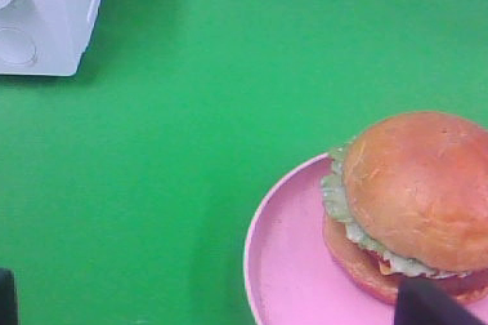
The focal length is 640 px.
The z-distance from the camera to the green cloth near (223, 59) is 549 mm.
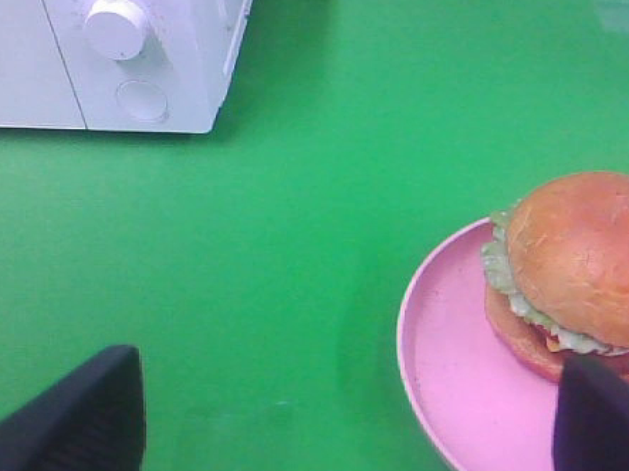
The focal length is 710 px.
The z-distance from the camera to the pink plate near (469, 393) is 380 mm.
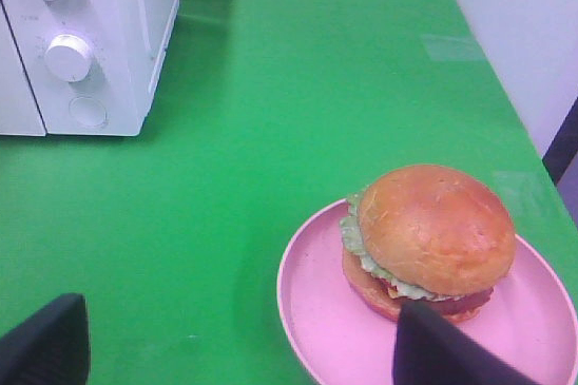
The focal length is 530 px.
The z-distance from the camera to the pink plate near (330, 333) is 378 mm.
